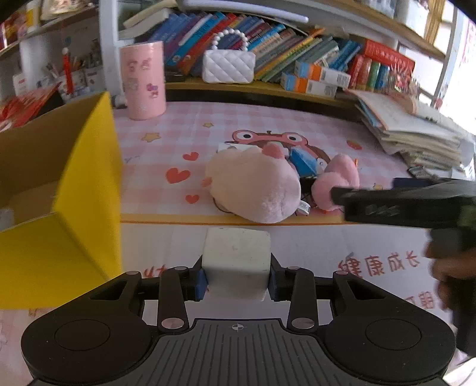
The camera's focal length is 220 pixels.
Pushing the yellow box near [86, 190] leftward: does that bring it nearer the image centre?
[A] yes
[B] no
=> B
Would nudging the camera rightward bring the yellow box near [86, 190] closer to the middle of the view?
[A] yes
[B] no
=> B
